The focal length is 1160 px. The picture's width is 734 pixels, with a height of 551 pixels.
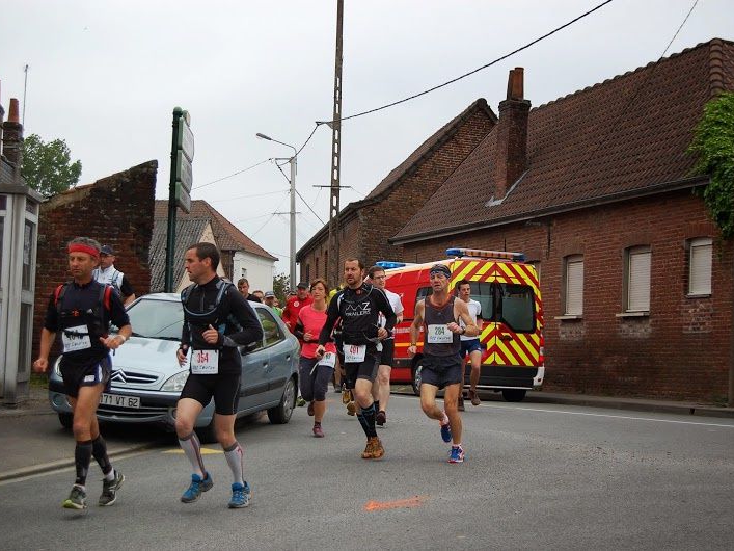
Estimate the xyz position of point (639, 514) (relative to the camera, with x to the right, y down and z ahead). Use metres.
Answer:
(1.82, 1.60, 7.80)

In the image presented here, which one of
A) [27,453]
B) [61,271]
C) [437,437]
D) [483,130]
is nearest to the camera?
[27,453]

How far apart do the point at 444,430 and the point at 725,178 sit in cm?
1325

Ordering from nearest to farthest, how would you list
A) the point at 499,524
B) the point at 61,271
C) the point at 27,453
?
the point at 499,524, the point at 27,453, the point at 61,271

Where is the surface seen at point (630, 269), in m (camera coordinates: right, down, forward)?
(5.92, -0.13, 26.11)

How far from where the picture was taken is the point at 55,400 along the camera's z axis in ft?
39.7

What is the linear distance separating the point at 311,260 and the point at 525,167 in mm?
35947

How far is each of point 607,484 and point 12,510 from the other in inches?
177

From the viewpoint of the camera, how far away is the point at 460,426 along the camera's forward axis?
425 inches

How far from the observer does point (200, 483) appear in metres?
8.20

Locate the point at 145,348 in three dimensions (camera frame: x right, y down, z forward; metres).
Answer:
(-2.34, 0.77, 12.23)

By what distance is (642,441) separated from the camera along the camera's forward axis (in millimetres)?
12768

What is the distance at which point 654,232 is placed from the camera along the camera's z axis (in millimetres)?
24974

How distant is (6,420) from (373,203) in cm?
3268

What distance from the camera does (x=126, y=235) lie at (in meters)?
18.6

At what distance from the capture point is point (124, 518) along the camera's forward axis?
774 cm

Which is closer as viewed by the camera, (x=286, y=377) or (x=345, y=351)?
(x=345, y=351)

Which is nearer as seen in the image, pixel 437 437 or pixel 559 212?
pixel 437 437

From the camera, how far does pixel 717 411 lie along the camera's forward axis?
19.0 meters

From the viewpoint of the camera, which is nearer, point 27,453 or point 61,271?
point 27,453

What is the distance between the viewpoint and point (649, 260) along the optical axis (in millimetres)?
25380

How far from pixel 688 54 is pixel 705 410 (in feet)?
40.7

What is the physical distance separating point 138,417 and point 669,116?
18.9 m
